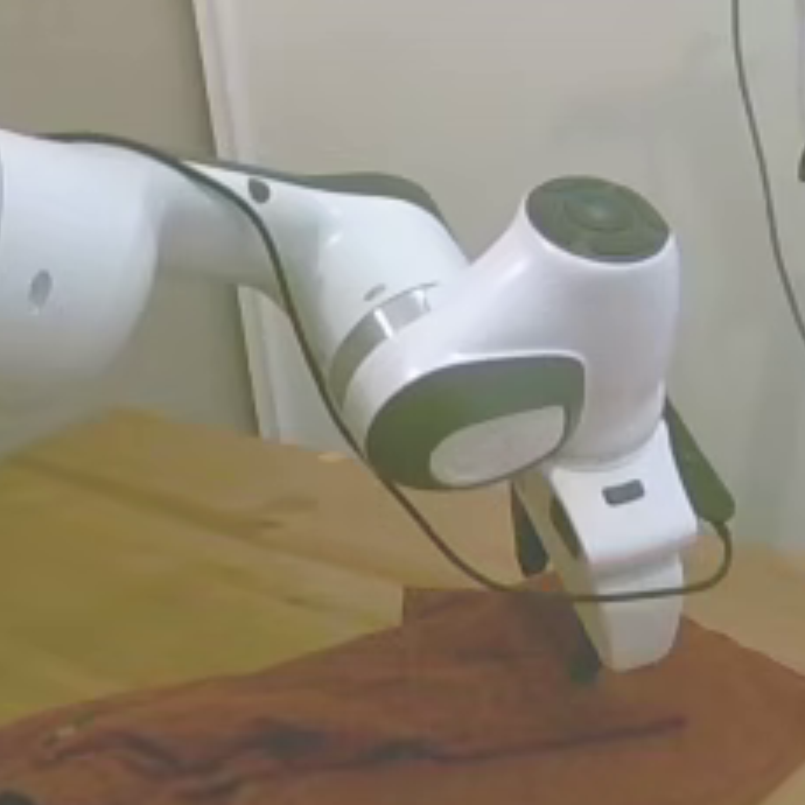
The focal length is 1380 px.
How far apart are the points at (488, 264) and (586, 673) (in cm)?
32.1
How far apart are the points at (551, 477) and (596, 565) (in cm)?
5.0
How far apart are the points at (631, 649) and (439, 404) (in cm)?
20.6
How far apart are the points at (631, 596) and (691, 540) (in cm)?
4.2
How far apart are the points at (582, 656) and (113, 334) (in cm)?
43.6
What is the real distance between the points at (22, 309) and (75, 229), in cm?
3.6
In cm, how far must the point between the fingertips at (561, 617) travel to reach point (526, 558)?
4.3
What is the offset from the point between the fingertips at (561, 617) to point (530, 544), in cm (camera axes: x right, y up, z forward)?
-1.9, 4.5, 0.8
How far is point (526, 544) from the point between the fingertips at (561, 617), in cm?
5.1
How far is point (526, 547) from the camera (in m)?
0.89
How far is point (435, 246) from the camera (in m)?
0.69
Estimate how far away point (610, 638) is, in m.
0.72
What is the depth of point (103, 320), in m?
0.50
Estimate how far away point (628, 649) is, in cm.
72.6
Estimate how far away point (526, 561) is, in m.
0.90
